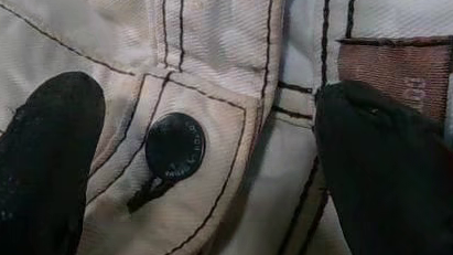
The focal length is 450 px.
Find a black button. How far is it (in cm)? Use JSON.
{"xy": [174, 151], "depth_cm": 10.9}
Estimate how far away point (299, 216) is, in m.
0.10
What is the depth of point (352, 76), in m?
0.10
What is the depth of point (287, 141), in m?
0.11
